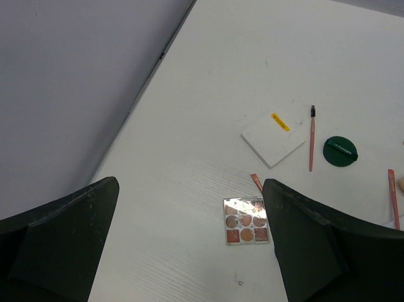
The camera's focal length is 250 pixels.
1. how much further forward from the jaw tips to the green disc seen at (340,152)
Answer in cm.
about 17.2 cm
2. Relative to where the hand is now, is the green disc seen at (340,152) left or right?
right
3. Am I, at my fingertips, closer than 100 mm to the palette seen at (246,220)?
no
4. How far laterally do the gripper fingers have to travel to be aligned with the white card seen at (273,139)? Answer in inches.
right 4.9 in
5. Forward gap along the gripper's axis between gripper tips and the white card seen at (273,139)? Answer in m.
about 0.197 m
